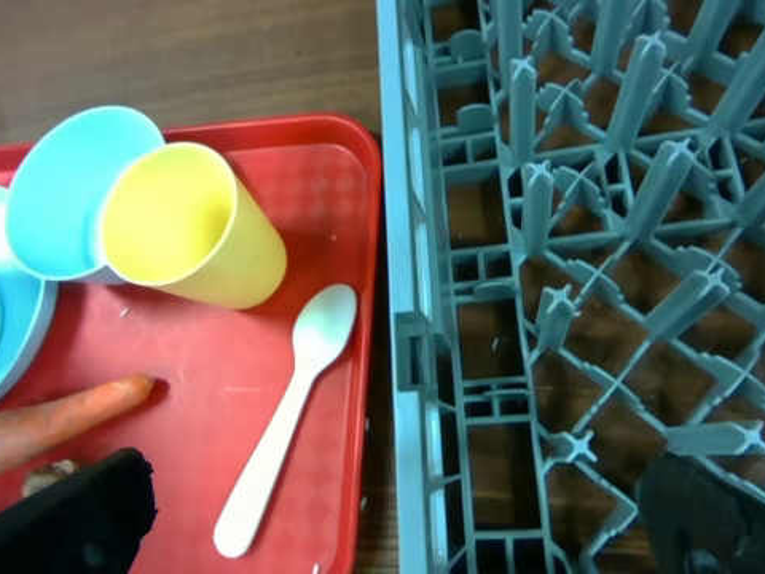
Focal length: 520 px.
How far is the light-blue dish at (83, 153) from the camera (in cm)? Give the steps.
True size ≈ 11.5 cm
Opposite edges: (52, 279), (104, 107)
Size in the image = √((104 − 52)² + (279 − 107)²) = 180 px
Depth = focal length × true size / size in the image = 520 × 11.5 / 180 = 33.2 cm
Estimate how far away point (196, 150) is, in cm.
25.5
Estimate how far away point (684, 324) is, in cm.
22.3
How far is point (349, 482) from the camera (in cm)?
26.3
